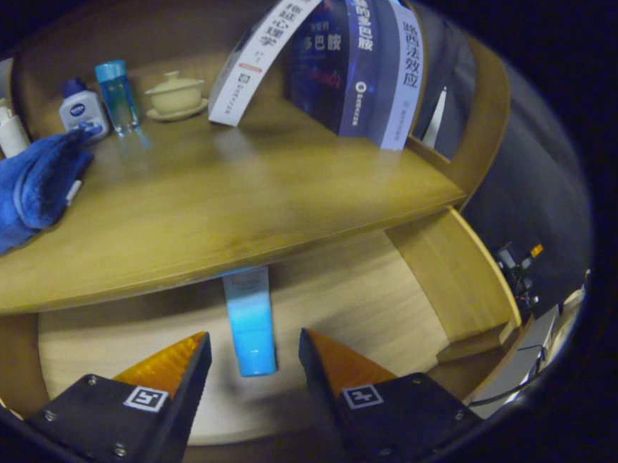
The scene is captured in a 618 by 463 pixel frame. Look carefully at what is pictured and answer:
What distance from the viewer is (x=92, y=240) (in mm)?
99

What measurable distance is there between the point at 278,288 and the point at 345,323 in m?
0.076

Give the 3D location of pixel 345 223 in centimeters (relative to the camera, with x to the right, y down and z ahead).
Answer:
(2.2, -0.6, 13.9)

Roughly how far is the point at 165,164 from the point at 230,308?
0.152 meters

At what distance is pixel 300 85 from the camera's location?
10.62 inches

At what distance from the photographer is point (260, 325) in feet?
0.549

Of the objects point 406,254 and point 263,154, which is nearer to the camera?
point 263,154

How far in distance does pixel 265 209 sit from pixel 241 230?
23 mm

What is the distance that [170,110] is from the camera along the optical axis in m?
0.218

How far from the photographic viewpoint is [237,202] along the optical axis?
13.8 cm

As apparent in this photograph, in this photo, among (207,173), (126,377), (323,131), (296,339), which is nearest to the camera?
(126,377)

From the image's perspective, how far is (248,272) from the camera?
205 mm

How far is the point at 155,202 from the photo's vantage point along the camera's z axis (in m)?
0.129

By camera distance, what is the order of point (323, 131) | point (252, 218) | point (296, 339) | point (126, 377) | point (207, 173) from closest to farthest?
point (126, 377) → point (252, 218) → point (207, 173) → point (296, 339) → point (323, 131)

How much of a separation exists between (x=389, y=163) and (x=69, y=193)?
288mm

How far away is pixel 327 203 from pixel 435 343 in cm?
20.6

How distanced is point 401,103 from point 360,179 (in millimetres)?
112

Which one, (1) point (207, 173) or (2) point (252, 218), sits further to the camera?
(1) point (207, 173)

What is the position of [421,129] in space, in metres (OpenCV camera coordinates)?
(0.485, -0.477, 0.785)

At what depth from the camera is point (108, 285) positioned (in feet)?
0.274

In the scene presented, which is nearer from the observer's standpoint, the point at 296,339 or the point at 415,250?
the point at 296,339

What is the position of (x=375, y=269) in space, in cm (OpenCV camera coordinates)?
(7.5, 4.6, 24.6)

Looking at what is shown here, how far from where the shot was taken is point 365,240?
0.272 meters
